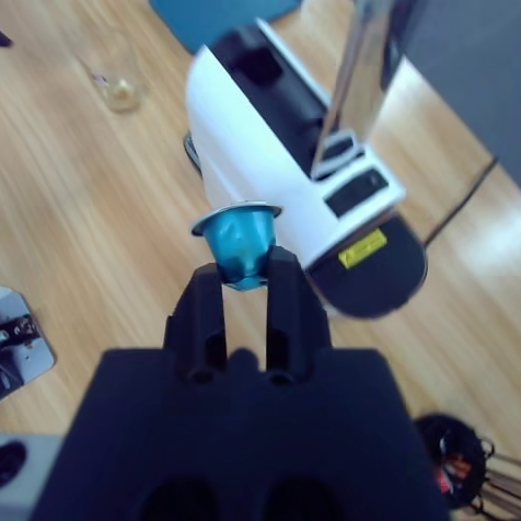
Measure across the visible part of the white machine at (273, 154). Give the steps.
Physical size ≈ 26.6 cm
Edges: (195, 60), (399, 307)
Size in pixels = √((399 - 195)² + (307 - 60)²) = 320 px
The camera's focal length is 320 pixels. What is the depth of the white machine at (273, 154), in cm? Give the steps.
Distance from the camera = focal length × physical size / size in pixels = 320 × 26.6 / 320 = 26.6 cm
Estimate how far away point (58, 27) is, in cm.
51.6
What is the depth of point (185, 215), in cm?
45.8
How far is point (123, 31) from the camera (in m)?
0.520
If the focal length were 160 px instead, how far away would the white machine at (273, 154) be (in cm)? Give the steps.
Distance from the camera = focal length × physical size / size in pixels = 160 × 26.6 / 320 = 13.3 cm
